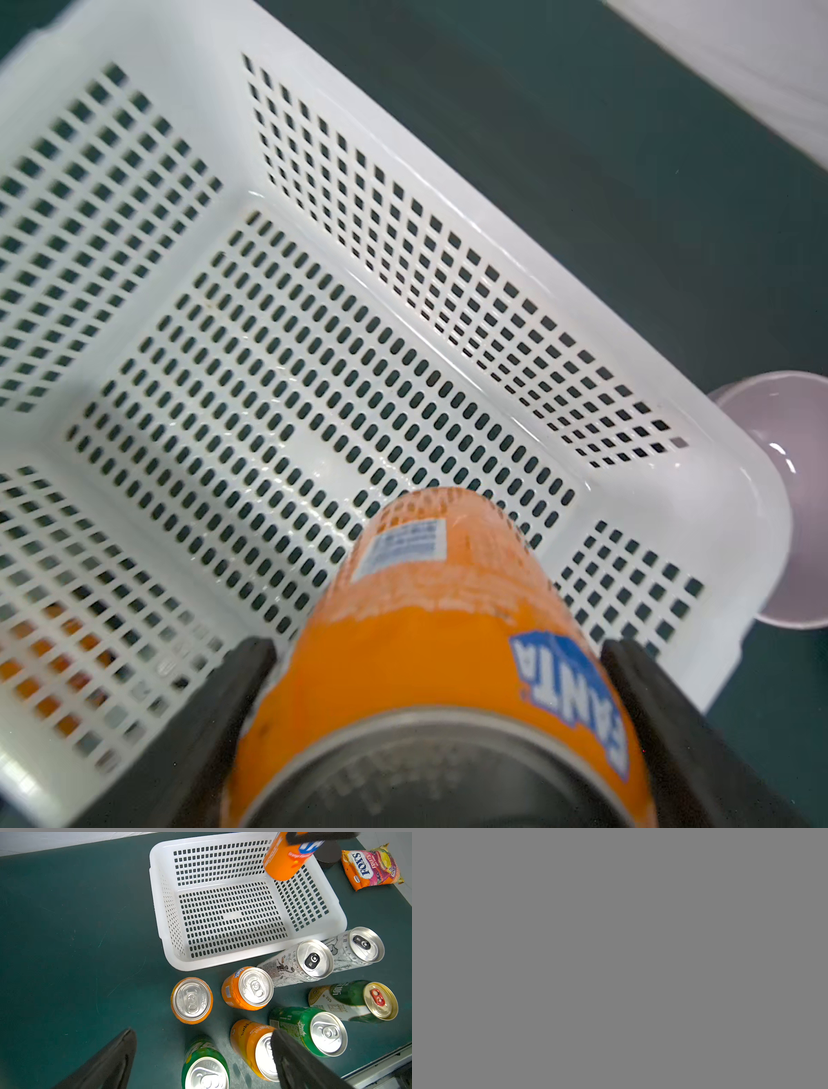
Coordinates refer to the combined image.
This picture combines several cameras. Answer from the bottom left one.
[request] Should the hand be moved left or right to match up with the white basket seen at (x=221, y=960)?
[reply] right
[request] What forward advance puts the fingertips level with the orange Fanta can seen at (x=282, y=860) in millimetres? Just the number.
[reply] 209
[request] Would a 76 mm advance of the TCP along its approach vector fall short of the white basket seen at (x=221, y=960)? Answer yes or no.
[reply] yes
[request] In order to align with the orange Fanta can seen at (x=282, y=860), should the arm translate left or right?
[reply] right
